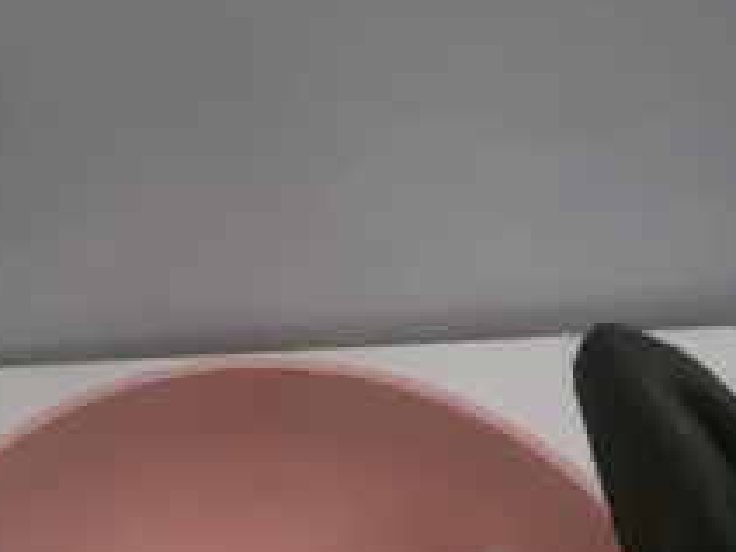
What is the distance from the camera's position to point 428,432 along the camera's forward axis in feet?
0.776

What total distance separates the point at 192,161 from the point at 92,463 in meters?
0.092

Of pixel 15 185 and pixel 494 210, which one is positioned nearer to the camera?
pixel 15 185

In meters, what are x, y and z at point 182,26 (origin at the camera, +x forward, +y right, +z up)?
(0.264, -0.043, 0.057)

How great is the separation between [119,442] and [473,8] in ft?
0.421

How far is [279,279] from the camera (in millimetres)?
324

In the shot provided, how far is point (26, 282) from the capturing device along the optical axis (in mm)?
308

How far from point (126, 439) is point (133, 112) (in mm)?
86

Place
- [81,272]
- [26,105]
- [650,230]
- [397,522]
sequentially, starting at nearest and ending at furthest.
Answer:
[397,522]
[26,105]
[81,272]
[650,230]

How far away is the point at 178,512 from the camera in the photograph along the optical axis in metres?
0.243

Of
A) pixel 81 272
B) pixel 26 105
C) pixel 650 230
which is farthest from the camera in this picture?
pixel 650 230

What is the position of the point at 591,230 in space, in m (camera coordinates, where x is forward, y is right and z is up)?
(0.333, 0.058, 0.011)

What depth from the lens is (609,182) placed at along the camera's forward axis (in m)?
0.322

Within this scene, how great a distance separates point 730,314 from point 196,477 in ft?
0.624

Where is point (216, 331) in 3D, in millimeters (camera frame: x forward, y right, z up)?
(334, -45, -16)

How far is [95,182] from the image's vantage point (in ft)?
0.948

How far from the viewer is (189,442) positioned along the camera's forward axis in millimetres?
240

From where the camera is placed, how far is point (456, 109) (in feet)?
0.970

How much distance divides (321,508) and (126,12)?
0.120 meters

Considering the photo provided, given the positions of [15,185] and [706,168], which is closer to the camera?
[15,185]

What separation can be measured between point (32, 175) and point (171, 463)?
9.1cm

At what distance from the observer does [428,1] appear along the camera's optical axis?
0.895 ft
